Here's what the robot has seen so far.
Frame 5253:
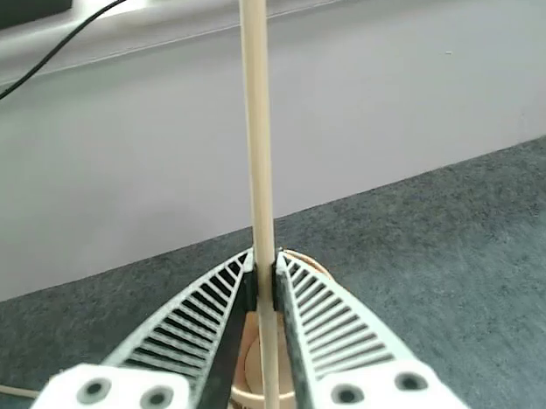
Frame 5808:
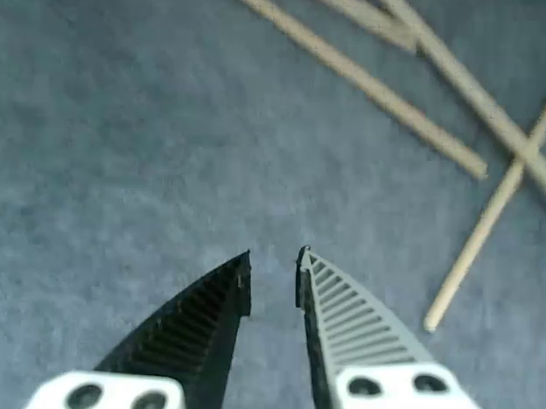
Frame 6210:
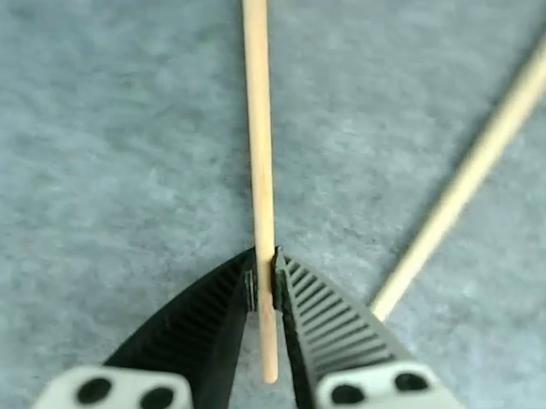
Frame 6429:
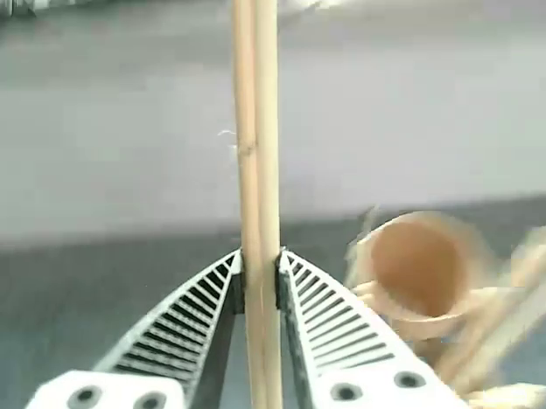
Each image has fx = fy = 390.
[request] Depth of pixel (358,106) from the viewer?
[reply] ~395 mm
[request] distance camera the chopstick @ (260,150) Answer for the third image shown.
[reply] ~108 mm
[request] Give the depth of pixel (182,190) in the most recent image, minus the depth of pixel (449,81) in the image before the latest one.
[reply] 384 mm
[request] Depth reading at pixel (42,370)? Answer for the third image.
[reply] ~153 mm
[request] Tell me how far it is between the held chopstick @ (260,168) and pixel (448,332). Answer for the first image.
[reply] ~317 mm
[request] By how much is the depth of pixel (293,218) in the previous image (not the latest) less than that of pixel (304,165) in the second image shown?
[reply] 65 mm
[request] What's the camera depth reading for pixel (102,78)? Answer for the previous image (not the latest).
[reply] ~106 mm
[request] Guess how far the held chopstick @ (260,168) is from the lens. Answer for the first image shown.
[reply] ~112 mm
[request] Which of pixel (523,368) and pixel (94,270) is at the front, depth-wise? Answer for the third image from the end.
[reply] pixel (523,368)
